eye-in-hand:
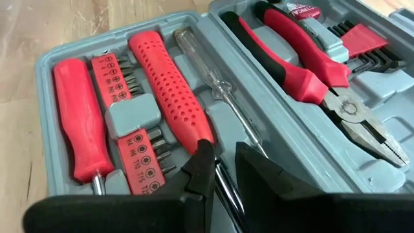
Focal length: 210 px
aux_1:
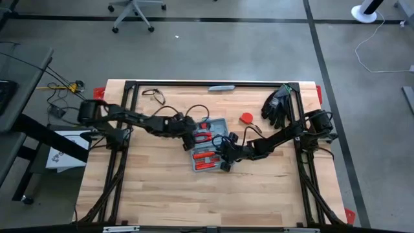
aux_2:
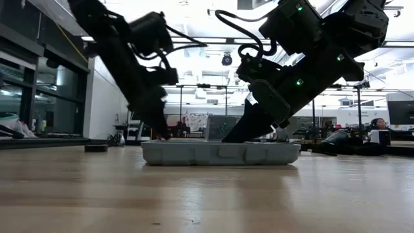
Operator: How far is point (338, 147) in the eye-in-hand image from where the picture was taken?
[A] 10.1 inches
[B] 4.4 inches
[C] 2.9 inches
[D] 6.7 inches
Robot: [B] 4.4 inches
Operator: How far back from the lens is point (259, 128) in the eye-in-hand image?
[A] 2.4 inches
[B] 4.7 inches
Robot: [B] 4.7 inches
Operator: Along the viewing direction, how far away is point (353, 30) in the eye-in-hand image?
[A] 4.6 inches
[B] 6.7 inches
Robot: [B] 6.7 inches
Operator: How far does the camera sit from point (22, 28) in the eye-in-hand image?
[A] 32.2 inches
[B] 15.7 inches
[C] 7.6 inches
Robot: [C] 7.6 inches
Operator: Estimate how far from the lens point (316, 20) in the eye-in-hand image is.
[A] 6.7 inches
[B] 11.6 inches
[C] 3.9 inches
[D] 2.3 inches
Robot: [A] 6.7 inches
